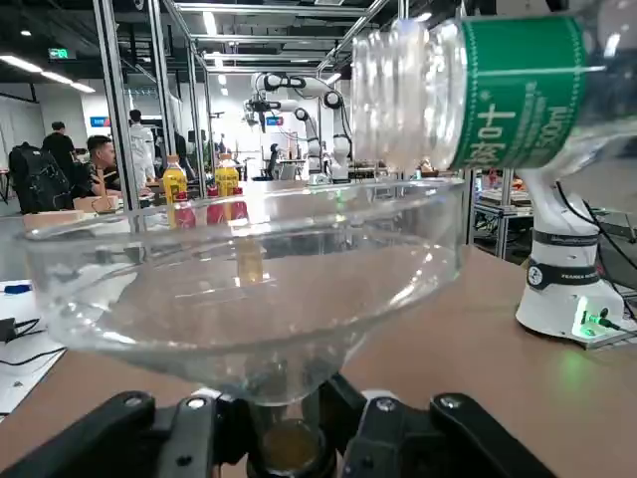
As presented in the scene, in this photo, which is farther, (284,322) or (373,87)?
(373,87)

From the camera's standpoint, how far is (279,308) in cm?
9.3

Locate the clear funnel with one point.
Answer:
(250,289)

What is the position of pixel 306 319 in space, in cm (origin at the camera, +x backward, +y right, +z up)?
(-9.4, -0.3, -1.8)

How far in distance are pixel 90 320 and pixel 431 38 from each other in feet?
0.536

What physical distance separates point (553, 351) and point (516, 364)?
0.101 metres

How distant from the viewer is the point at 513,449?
0.083 metres

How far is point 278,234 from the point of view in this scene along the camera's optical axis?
0.091 meters

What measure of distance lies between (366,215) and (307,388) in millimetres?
52

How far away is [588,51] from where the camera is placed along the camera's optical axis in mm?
143

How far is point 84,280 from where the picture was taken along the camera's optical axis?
9.6 cm

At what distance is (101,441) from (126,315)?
2.9cm

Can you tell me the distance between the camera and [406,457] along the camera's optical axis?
91 millimetres

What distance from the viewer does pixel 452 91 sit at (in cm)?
15.5

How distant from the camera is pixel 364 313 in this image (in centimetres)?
9.9

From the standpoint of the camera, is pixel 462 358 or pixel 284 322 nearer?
pixel 284 322

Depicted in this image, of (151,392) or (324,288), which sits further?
(151,392)

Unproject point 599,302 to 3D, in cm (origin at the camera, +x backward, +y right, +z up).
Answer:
(-77.3, 56.5, -11.7)
